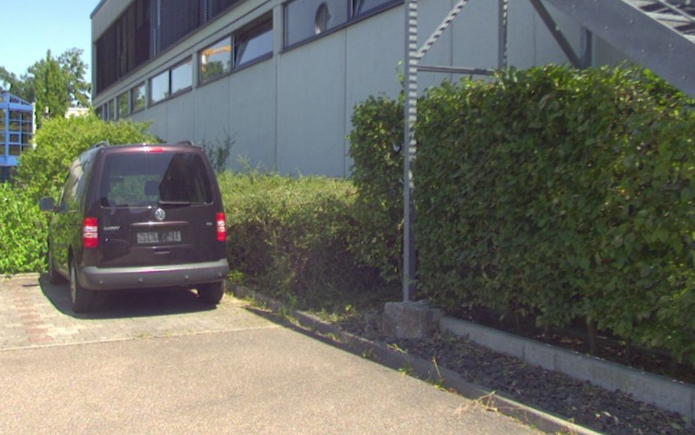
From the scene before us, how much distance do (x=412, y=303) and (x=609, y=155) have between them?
3042 mm

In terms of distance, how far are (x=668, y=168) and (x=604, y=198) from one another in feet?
1.55

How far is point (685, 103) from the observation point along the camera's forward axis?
178 inches

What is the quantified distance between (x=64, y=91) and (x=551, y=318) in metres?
36.4

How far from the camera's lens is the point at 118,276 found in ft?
24.4

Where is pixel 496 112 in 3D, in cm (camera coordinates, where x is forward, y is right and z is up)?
(568, 105, 74)

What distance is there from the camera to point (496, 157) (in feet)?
18.6

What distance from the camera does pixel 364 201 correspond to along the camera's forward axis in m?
8.48

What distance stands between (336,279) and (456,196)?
7.59 feet

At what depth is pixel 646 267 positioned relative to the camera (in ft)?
16.9

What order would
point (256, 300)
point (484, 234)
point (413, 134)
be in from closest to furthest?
point (484, 234)
point (413, 134)
point (256, 300)

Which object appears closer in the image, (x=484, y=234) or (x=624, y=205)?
(x=624, y=205)

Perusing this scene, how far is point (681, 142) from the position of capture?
4439 mm

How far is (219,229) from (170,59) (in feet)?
50.6

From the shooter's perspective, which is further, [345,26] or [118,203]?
[345,26]

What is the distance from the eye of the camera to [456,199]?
6.12m

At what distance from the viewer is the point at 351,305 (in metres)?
7.66

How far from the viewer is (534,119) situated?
17.7ft

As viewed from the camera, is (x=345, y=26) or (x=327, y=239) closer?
(x=327, y=239)

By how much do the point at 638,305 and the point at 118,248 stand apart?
192 inches

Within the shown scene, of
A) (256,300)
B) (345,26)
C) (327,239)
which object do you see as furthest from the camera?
(345,26)

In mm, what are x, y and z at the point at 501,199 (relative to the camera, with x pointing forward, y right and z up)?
(5671, 1074, 127)

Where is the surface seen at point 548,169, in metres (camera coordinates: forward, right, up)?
(5.25, 1.29, 0.31)
